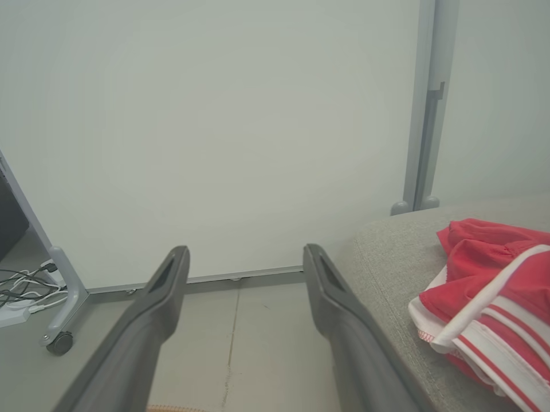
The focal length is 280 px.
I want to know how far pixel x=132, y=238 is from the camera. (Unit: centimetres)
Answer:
73
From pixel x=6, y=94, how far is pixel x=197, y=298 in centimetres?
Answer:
69
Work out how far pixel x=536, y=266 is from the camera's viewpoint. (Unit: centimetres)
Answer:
19
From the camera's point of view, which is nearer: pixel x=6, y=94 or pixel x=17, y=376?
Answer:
pixel x=6, y=94
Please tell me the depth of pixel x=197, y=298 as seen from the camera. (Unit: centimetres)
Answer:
82
